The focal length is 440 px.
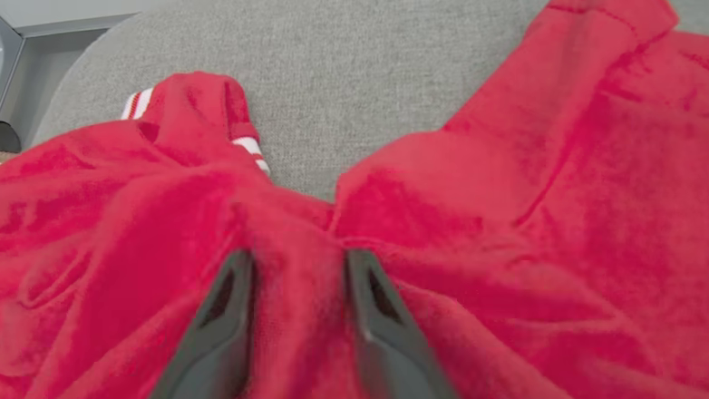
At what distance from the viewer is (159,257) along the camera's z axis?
13.6 centimetres

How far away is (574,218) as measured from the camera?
152 mm

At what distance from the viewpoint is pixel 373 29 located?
0.207 metres

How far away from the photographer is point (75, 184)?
0.168 metres

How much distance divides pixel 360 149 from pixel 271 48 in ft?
0.243

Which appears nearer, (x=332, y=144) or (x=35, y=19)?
(x=332, y=144)

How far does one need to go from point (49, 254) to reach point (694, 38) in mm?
259

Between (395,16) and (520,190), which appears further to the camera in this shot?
(395,16)

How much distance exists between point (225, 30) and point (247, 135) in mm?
76

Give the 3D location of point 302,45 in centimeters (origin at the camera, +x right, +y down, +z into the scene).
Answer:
(-2.4, -7.1, 20.8)

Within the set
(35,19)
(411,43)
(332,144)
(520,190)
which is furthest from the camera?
(35,19)

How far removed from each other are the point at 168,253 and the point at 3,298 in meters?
0.076

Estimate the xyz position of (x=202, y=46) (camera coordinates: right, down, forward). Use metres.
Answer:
(-0.075, -0.076, 0.219)

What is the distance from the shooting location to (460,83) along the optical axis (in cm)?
18.5

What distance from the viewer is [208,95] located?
18.8 cm

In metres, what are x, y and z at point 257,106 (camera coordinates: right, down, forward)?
(-0.042, -0.041, 0.194)

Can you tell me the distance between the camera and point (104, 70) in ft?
0.745

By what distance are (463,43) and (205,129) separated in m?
0.113

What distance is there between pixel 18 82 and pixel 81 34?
5.02 inches

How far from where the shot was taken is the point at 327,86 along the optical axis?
19.4 cm

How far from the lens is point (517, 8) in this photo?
7.96 inches

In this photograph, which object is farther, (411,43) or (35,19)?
(35,19)

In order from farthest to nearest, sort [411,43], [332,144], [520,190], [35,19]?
1. [35,19]
2. [411,43]
3. [332,144]
4. [520,190]
